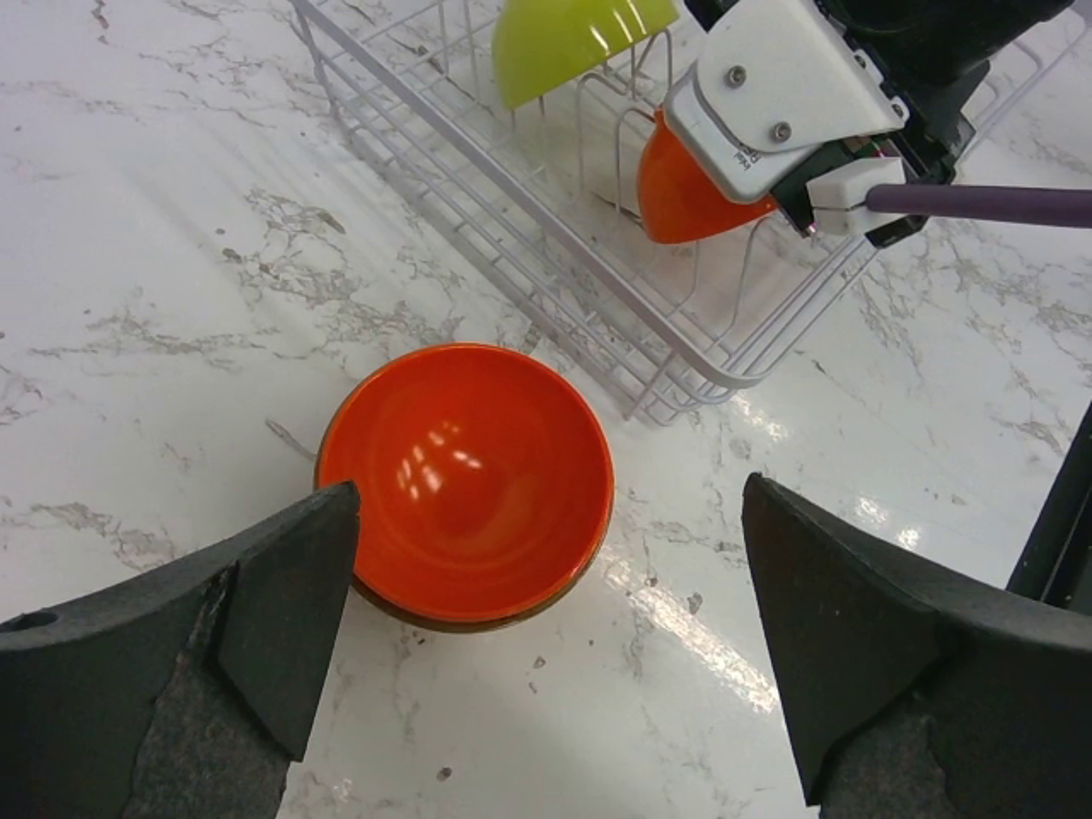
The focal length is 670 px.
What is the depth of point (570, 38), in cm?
34.2
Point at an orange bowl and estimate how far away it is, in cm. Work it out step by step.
Location: (464, 483)
Opposite edges: (415, 352), (524, 617)
Span in the image = √((524 − 415)² + (617 − 352)²) = 287 px
Real span ≈ 11.4 cm
Depth = focal length × real span ÷ span in the image = 670 × 11.4 ÷ 287 = 26.6 cm
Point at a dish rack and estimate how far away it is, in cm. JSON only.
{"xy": [512, 256], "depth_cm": 40.3}
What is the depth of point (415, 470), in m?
0.284
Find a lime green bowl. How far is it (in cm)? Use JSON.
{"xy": [565, 41], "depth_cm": 34.3}
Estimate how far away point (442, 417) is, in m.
0.287
